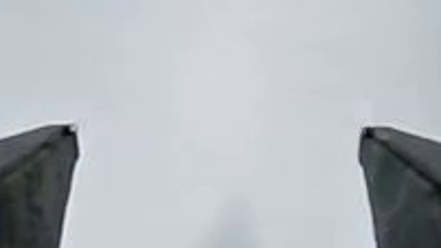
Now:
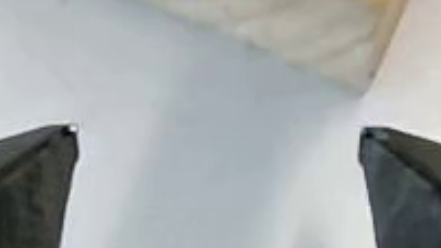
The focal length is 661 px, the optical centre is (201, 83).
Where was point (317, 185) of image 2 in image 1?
out of view
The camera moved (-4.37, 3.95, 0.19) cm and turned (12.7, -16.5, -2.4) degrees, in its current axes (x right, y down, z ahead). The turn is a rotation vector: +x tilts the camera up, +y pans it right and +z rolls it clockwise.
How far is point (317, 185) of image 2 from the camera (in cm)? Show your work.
In image 1: out of view, so can't triangulate
Depth: about 11.8 cm
